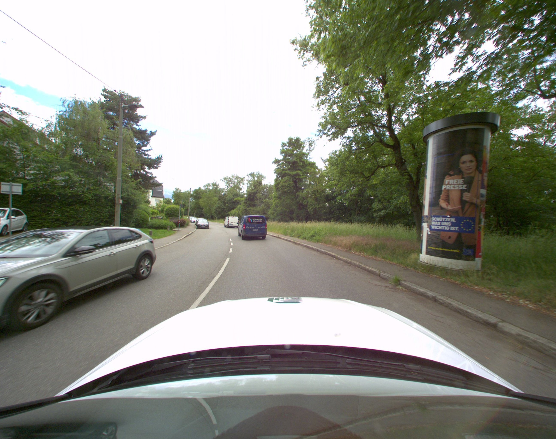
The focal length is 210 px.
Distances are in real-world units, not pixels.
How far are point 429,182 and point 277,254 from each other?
6.27m

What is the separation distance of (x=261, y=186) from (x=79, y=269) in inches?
1784

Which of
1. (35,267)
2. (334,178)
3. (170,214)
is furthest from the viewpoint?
(170,214)

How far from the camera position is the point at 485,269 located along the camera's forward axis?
5.01m

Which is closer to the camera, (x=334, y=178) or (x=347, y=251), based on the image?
(x=347, y=251)

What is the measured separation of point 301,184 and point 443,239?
24.8m

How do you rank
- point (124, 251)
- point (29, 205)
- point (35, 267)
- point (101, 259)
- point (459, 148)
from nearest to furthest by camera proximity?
point (35, 267)
point (101, 259)
point (124, 251)
point (459, 148)
point (29, 205)

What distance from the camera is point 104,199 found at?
17.1 metres

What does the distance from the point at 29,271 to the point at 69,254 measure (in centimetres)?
66

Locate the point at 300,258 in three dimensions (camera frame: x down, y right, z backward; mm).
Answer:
(1584, 746, -8217)

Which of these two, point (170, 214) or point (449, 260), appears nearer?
point (449, 260)

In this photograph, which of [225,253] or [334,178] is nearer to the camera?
[225,253]

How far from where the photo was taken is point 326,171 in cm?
1291

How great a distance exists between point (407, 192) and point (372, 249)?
2.96 m

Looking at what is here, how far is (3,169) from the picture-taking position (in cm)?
1347

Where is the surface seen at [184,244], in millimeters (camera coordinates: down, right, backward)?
(1729, -6406, -13738)

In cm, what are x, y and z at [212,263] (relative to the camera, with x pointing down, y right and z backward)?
(165, -258, -769)

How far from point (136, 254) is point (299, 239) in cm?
1082

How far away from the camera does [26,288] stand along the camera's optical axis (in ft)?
10.3

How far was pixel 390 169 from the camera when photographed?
13.1m

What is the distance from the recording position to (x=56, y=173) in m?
15.7

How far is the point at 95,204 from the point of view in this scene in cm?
1694

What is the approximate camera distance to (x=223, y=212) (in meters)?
78.0
